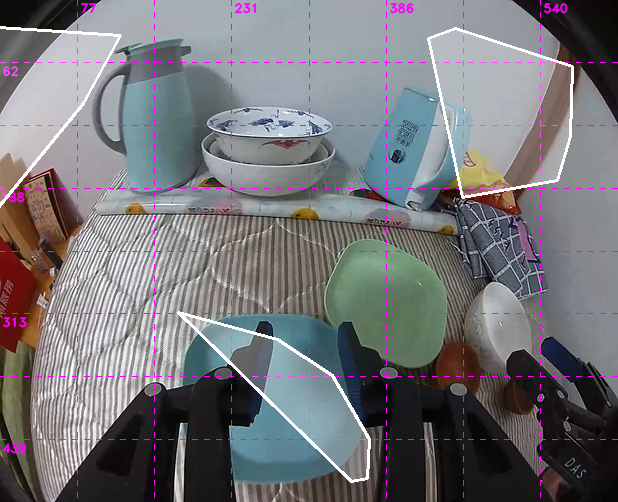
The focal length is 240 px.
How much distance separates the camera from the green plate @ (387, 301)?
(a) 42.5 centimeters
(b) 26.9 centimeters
b
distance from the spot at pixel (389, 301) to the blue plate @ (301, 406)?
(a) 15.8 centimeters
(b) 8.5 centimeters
a
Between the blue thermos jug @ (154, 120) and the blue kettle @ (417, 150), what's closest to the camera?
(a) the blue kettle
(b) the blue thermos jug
b
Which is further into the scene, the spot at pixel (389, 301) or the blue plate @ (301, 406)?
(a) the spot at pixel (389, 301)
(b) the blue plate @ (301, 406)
a
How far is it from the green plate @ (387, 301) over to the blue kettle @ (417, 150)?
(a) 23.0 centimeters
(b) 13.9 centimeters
a
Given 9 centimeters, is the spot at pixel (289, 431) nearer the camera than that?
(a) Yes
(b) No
b
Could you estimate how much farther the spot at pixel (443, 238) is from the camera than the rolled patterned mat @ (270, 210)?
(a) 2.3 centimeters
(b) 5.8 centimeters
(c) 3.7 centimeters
b
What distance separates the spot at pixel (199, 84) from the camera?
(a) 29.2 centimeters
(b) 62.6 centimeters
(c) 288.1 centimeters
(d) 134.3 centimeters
a
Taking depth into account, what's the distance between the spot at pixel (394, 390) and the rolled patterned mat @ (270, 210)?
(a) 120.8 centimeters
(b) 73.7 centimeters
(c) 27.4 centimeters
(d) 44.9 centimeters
c
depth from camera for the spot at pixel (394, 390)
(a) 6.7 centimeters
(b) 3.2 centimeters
a
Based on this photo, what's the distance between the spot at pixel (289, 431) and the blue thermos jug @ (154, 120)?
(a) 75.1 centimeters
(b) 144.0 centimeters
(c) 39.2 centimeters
c
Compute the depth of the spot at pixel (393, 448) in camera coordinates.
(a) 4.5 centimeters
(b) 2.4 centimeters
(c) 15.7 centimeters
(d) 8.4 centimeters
a
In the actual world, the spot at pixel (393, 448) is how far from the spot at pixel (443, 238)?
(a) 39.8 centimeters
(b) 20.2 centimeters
a
